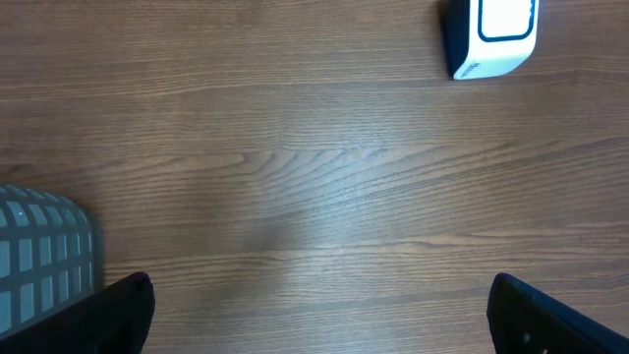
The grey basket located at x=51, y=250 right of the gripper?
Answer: nope
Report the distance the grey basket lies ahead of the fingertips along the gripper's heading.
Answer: roughly 15.2cm
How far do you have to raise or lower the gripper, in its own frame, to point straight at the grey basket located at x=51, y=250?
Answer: down by 10.9cm
